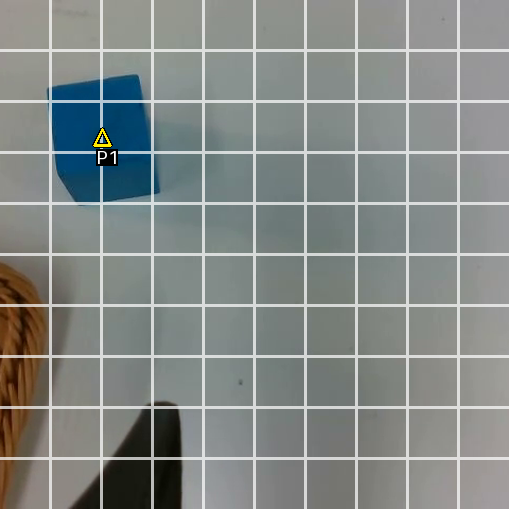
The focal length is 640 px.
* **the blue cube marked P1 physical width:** 0.05 meters
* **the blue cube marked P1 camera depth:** 0.34 meters
